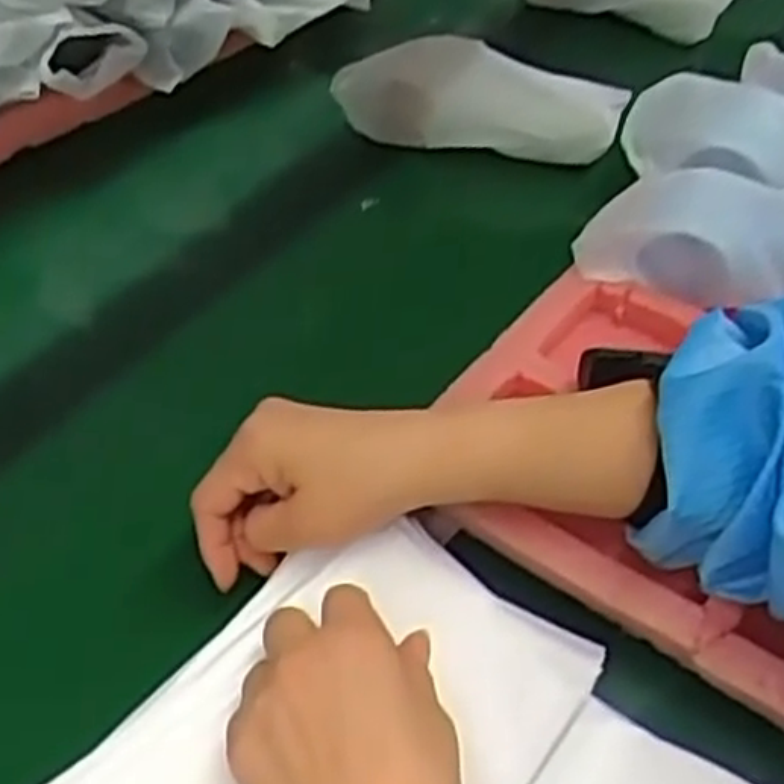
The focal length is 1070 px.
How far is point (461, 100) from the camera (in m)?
0.710
